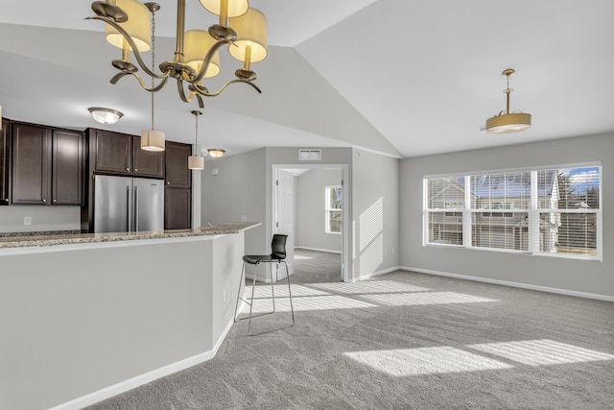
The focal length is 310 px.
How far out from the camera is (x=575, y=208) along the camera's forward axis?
4801mm

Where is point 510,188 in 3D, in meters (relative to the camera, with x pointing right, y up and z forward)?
(3.62, 0.29, 5.43)

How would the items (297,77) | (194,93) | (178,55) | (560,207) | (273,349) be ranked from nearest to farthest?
(178,55)
(194,93)
(273,349)
(297,77)
(560,207)

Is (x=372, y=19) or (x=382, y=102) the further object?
(x=382, y=102)

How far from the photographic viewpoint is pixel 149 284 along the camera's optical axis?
7.88ft

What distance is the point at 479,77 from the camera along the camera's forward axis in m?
3.69

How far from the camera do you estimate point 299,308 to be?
4.13m

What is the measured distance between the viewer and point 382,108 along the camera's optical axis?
15.9ft

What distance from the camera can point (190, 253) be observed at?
104 inches

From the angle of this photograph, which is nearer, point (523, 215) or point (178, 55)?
point (178, 55)

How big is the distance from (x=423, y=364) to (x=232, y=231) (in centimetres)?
207

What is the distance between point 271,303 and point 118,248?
2529 mm

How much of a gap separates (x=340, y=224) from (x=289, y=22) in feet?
22.8

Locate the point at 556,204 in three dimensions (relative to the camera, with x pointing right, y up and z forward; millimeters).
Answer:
(4068, 16, 4977)

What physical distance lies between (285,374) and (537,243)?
4.90 m

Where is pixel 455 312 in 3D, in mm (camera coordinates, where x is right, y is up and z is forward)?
(1937, -1404, 3996)

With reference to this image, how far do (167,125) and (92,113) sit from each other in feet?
2.89

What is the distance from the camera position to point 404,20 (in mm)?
3162

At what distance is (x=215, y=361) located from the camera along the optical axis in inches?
106

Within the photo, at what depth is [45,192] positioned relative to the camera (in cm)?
390

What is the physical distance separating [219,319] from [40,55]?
261 centimetres

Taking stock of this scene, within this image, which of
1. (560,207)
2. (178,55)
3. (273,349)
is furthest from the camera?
(560,207)

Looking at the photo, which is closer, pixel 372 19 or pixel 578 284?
pixel 372 19
